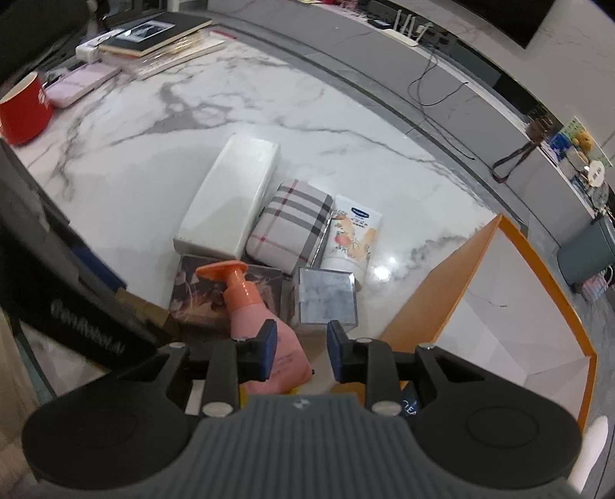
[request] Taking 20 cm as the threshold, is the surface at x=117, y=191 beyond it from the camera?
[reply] yep
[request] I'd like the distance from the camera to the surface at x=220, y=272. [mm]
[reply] 203 mm
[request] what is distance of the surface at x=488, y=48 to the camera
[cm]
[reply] 101.5 cm
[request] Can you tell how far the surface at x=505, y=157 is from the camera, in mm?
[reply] 1178 mm
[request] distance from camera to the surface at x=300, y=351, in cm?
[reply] 17.6 cm
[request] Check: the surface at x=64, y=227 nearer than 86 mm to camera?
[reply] nope
